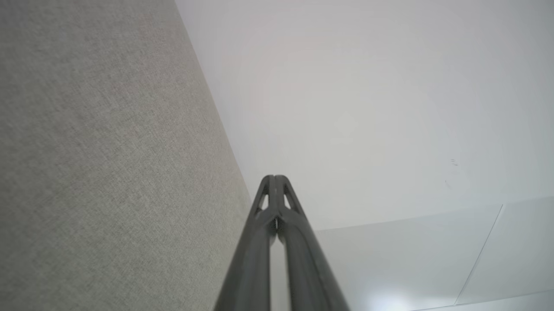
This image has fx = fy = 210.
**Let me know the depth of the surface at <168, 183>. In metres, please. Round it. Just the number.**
0.23

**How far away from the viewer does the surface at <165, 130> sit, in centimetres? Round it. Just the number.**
24

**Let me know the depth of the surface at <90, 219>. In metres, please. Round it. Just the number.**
0.15

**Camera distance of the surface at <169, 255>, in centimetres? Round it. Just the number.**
21

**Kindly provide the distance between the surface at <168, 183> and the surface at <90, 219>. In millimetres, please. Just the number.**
85

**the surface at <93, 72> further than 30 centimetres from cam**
no

